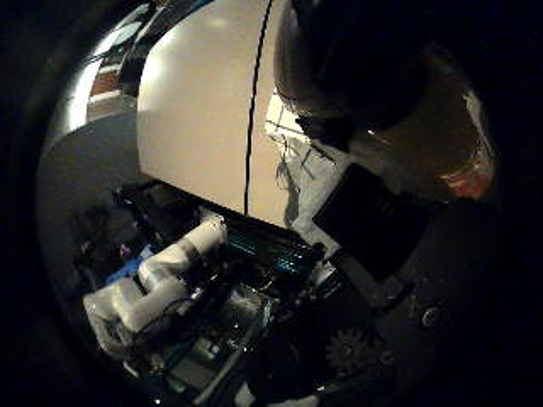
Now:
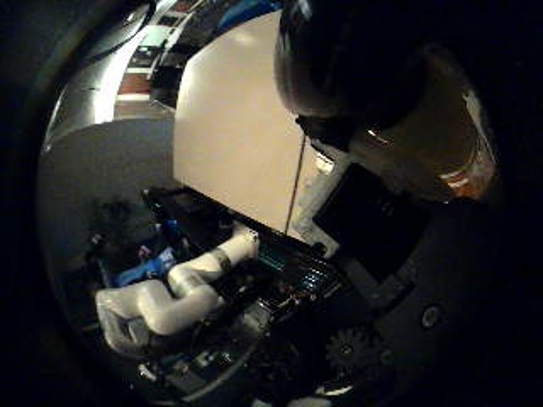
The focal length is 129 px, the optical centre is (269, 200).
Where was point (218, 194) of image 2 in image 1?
[178, 180]
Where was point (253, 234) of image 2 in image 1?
[219, 219]
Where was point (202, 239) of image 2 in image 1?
[171, 231]
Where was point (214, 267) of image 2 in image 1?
[180, 257]
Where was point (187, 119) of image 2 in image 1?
[147, 107]
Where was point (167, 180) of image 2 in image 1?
[137, 175]
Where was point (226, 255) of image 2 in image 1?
[192, 243]
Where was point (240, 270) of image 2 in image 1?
[214, 258]
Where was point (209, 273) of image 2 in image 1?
[175, 264]
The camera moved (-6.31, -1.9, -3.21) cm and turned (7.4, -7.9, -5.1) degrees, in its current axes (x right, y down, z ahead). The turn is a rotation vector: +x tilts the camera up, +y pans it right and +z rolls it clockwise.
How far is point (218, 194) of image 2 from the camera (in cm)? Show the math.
In image 1: (178, 180)
Lens distortion: too large to triangulate
Depth ≈ 48.5 cm
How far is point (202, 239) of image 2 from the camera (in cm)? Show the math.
In image 1: (171, 231)
Lens distortion: too large to triangulate
Depth ≈ 51.7 cm
